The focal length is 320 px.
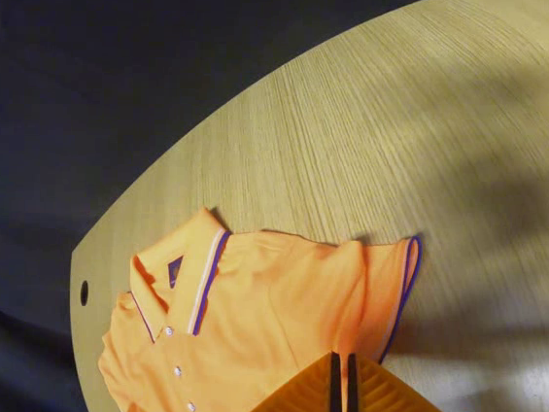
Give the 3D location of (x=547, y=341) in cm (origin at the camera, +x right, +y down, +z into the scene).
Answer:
(13.1, 7.5, 9.5)

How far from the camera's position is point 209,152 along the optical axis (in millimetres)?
347

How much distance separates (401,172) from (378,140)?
3.7 centimetres

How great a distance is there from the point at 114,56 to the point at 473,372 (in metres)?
0.407

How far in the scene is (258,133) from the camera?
30.1cm

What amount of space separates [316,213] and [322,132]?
0.261 feet

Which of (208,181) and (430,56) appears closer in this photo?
(430,56)

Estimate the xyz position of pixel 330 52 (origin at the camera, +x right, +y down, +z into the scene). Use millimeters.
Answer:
(49, -179, 282)

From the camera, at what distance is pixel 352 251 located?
0.616ft

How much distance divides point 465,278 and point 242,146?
0.806 ft

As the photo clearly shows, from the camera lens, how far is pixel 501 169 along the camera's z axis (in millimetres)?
144

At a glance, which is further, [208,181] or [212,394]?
[208,181]

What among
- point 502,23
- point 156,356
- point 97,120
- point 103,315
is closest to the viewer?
point 502,23

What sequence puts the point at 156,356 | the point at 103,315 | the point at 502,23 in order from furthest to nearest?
the point at 103,315
the point at 156,356
the point at 502,23

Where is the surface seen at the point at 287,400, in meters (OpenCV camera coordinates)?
(0.001, 0.083, 0.097)

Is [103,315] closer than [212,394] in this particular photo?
No

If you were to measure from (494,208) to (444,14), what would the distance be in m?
0.223

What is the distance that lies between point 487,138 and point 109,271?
0.514m

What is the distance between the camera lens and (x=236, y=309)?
0.742 feet

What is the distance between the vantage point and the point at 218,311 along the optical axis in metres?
0.241

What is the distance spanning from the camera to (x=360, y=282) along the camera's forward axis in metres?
0.176

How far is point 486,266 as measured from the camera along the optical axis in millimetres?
131

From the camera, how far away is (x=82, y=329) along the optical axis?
48.6 cm
